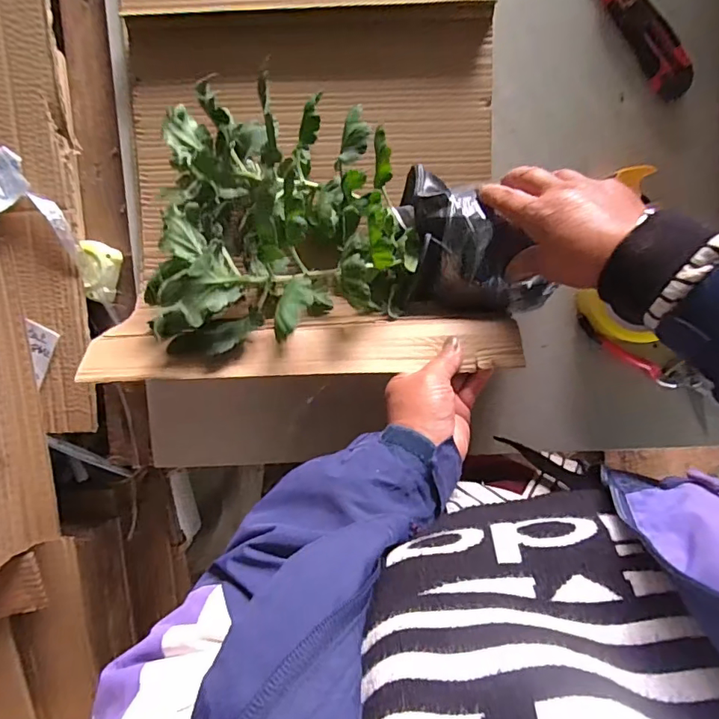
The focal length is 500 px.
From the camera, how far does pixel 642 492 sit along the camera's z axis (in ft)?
0.852

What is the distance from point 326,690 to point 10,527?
1.763 feet

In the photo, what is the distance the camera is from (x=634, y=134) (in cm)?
55.7

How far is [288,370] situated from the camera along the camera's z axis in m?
0.430

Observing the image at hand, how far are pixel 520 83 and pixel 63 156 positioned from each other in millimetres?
502

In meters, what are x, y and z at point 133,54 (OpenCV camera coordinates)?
(-0.250, -0.336, 0.550)

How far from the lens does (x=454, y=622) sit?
0.196 m

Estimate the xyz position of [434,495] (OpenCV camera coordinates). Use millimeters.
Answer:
(56, 100, 369)

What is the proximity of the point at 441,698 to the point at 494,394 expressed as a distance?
1.516ft

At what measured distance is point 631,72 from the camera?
0.542 m

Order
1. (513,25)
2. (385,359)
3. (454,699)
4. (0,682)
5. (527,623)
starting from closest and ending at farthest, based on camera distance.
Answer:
(454,699)
(527,623)
(385,359)
(513,25)
(0,682)

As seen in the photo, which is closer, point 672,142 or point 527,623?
point 527,623

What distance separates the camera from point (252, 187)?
50.1 cm

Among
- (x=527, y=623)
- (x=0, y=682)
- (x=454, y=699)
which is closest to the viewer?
(x=454, y=699)

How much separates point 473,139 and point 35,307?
1.737 ft

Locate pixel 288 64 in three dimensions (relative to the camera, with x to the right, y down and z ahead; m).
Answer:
(-0.085, -0.351, 0.592)

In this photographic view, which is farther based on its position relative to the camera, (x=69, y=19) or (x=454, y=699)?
(x=69, y=19)

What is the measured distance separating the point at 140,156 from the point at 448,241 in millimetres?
368

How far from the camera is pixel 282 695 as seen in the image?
15.3 cm

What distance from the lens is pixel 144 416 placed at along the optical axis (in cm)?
61.3

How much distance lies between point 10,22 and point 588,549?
0.700 meters

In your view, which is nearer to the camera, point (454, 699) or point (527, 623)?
point (454, 699)

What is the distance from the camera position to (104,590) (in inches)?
28.81
